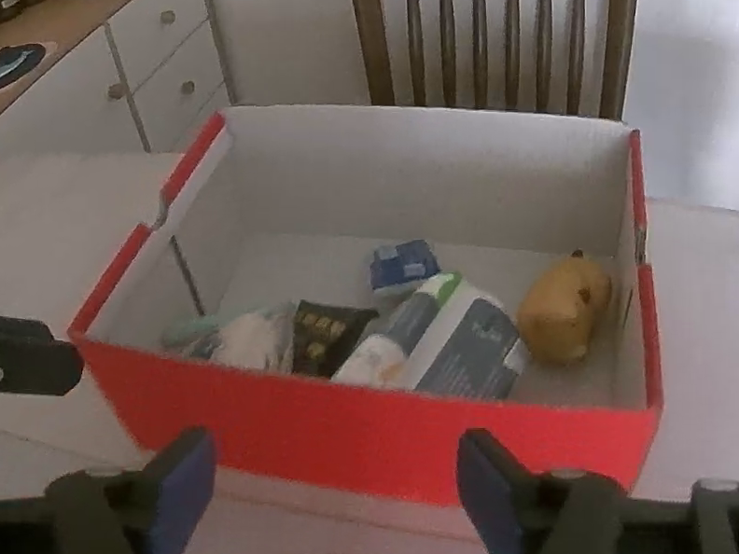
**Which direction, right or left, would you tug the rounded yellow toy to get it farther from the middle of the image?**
right

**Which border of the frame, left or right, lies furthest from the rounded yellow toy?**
left

